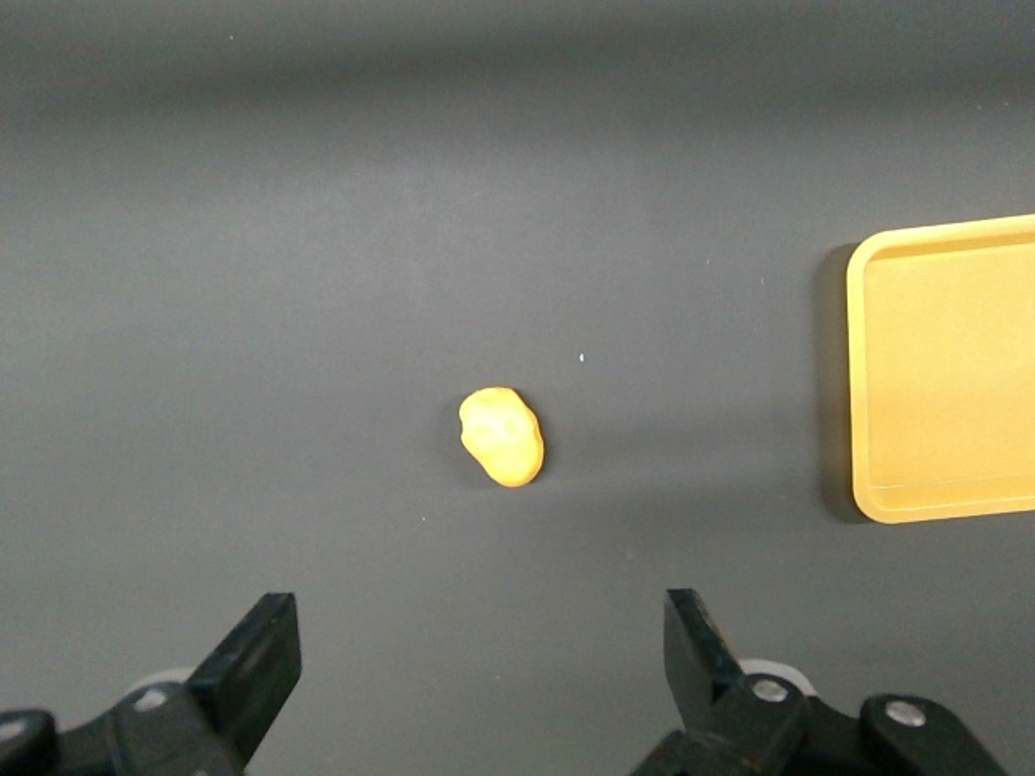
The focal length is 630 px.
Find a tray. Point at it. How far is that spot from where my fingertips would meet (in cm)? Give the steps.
Where the fingertips would meet: at (483, 631), depth: about 16.4 cm
Tray: at (940, 295), depth: about 56.5 cm
Ahead = object depth - fingertip depth = 56.5 - 16.4 = 40.1 cm
Right of the fingertips: about 39.0 cm
Down from the fingertips: about -15.3 cm
Straight-line distance = sqrt(ahead^2 + right^2 + down^2) = sqrt(40.1^2 + 39.0^2 + (-15.3)^2) = 58.0 cm
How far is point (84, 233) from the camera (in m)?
0.581
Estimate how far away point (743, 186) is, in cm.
55.9
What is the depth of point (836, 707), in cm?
63.4
